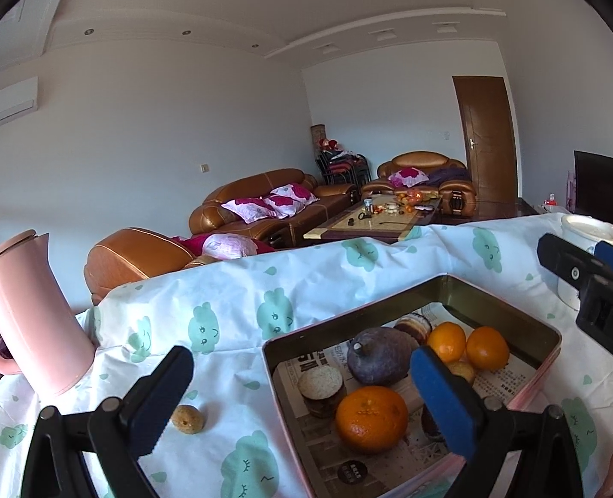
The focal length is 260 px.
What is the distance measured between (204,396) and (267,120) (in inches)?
154.22

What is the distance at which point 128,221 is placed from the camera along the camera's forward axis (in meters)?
1.994

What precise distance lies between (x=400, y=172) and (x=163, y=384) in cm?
381.3

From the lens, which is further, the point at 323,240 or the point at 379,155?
the point at 379,155

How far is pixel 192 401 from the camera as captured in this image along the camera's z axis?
7.66 inches

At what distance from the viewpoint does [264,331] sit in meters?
0.278

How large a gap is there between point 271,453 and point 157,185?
2650mm

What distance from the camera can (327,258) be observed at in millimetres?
308

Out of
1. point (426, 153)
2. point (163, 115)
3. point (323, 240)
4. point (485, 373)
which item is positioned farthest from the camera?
point (426, 153)

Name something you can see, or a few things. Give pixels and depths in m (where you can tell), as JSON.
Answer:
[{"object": "dark purplish fruit", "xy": [379, 355], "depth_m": 0.168}, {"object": "white cloth", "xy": [240, 306], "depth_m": 0.296}, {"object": "pink-sided metal tin", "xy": [540, 323]}, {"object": "pink kettle", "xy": [30, 315]}]

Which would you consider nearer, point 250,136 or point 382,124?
point 250,136

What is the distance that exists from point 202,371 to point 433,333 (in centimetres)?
22.5

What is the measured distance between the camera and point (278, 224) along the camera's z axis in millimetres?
2271

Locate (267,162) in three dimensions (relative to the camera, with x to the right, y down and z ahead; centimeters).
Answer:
(-53.8, -122.1, 351.9)

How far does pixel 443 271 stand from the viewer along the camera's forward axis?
281 mm

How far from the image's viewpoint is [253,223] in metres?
2.271

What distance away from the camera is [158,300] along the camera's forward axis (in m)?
0.305

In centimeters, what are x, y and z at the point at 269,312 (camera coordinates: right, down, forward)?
(-4.2, 7.2, 28.7)
